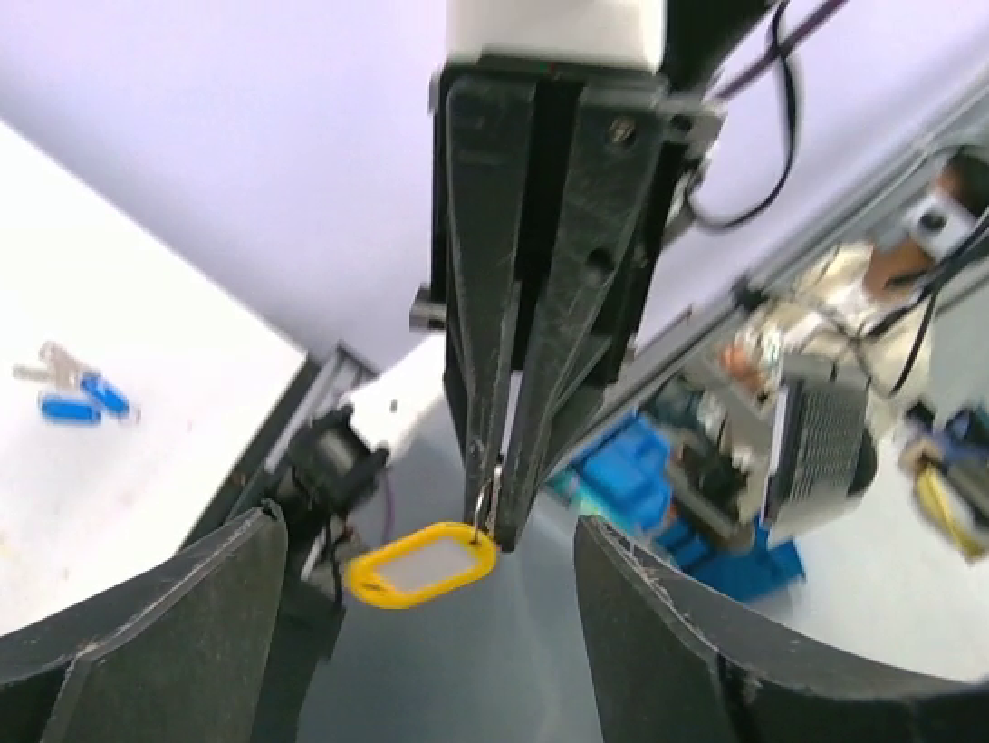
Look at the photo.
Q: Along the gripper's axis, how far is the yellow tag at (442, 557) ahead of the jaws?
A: 1.8cm
